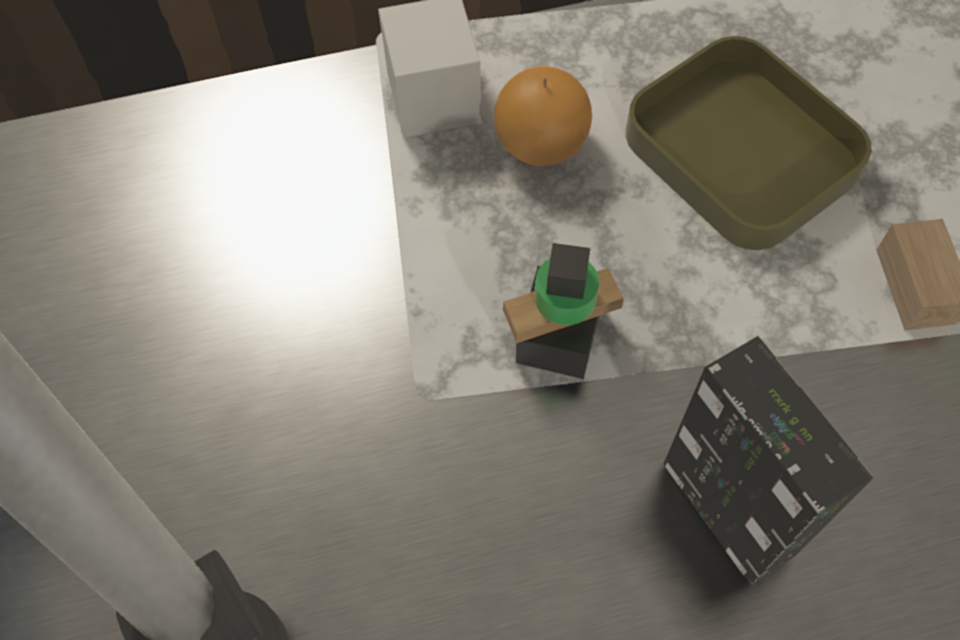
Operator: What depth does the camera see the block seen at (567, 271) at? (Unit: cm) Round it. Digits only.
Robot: 69
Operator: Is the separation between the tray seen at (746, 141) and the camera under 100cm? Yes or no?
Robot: yes
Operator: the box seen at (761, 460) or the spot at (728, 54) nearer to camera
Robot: box seen at (761, 460)
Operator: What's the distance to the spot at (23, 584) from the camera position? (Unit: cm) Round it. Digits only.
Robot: 71
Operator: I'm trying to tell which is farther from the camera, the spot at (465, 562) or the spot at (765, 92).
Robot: spot at (765, 92)
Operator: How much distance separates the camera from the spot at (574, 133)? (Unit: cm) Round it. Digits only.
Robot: 81
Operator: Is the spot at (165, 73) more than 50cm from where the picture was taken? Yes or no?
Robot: yes
